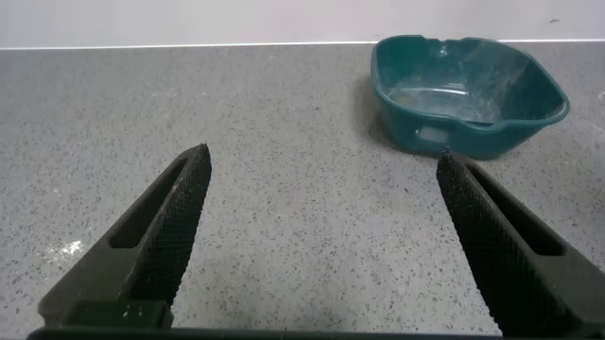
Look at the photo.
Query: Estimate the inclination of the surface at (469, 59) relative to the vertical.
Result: 18 deg
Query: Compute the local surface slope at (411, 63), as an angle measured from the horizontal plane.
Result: 73 deg
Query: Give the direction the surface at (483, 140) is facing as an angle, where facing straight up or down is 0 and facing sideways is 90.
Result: 73 deg
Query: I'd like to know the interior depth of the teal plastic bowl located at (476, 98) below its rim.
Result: 7.5 cm
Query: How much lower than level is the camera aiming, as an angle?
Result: 46 deg
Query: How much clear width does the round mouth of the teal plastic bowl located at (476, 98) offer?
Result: 20.3 cm
